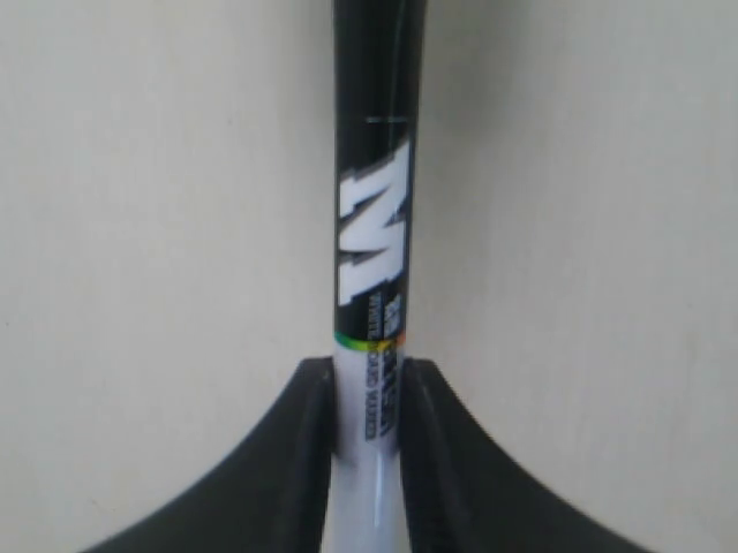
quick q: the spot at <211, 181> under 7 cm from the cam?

no

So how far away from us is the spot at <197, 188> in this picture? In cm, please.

16.0

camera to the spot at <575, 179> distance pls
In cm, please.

13.5

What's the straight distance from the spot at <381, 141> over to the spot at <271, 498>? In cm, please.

5.1

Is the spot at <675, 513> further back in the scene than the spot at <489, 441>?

yes

